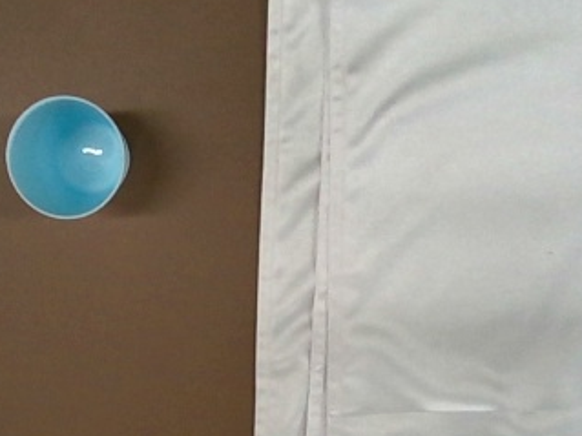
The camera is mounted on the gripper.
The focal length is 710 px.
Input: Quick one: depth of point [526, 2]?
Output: 52.8 cm from the camera.
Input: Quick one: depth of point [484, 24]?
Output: 52.8 cm from the camera.
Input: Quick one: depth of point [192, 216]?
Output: 52.7 cm from the camera.
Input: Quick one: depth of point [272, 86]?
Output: 52.3 cm from the camera.
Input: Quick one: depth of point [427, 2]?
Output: 52.3 cm from the camera.
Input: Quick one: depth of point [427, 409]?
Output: 54.9 cm from the camera.
